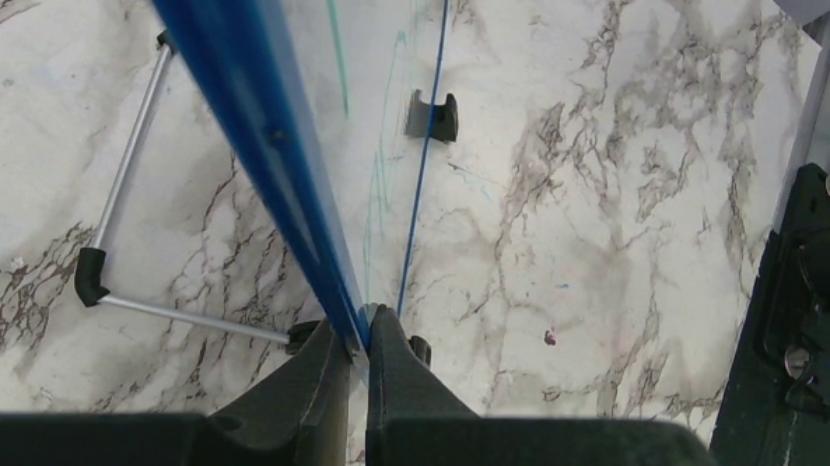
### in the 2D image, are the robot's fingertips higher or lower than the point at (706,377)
Higher.

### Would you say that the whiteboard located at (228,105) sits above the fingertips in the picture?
Yes.

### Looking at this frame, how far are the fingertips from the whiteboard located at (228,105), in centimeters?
Roughly 10.2 centimeters.

